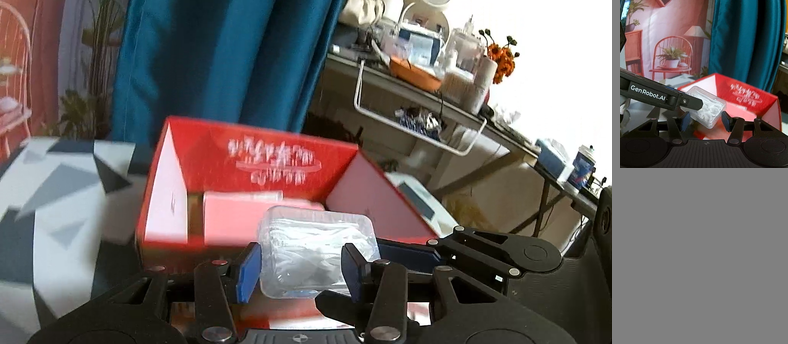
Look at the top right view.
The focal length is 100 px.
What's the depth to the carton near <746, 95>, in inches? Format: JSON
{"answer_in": 14.8}
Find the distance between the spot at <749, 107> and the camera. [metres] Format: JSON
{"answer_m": 0.375}
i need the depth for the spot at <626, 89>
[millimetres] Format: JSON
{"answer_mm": 66}
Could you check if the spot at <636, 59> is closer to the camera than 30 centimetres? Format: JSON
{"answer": false}
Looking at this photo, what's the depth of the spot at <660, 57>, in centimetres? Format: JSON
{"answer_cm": 88.7}
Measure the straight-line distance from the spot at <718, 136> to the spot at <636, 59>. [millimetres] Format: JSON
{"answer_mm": 990}
